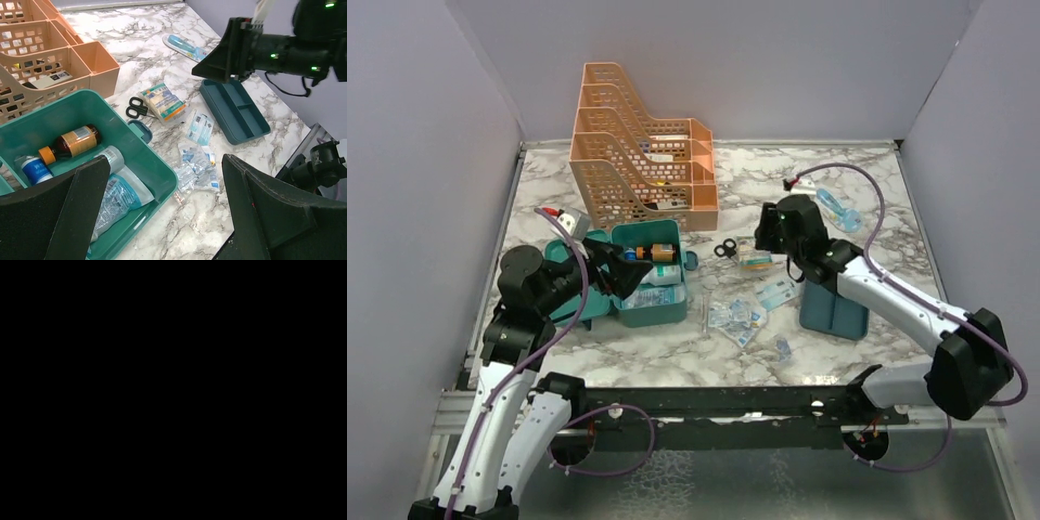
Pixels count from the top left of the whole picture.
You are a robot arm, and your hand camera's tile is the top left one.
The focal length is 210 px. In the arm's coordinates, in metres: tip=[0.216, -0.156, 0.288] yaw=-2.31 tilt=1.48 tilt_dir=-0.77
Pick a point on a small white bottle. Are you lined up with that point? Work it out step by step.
Small white bottle: pixel (35, 169)
Where the gripper would land, going straight down: (114, 228)
Gap right in the image: about -0.138 m
Gap up in the image: about 0.072 m
Image right, in the arm's axes = (cos(yaw), sin(yaw)) = (cos(-2.31), sin(-2.31)) = (-0.674, -0.739)
Image up, in the arm's axes = (-sin(yaw), cos(yaw)) = (0.739, -0.674)
Move = gap right * image right + gap up * image up = -0.138 * (-0.674, -0.739) + 0.072 * (0.739, -0.674) = (0.146, 0.053) m
New position = tip + move = (0.216, -0.156) + (0.146, 0.053) = (0.362, -0.103) m
Length of the move = sqrt(0.146^2 + 0.053^2) = 0.155 m
Lined up (within 0.02 m)? 0.155 >= 0.02, so no
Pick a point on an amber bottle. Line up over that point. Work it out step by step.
Amber bottle: pixel (74, 141)
Where the gripper would land, going straight down: (114, 228)
Gap right in the image: about -0.091 m
Gap up in the image: about 0.125 m
Image right, in the arm's axes = (cos(yaw), sin(yaw)) = (cos(-2.31), sin(-2.31)) = (-0.674, -0.739)
Image up, in the arm's axes = (-sin(yaw), cos(yaw)) = (0.739, -0.674)
Move = gap right * image right + gap up * image up = -0.091 * (-0.674, -0.739) + 0.125 * (0.739, -0.674) = (0.154, -0.017) m
New position = tip + move = (0.216, -0.156) + (0.154, -0.017) = (0.370, -0.173) m
Length of the move = sqrt(0.154^2 + (-0.017)^2) = 0.155 m
Lined up before moving (within 0.02 m)? 0.155 >= 0.02, so no
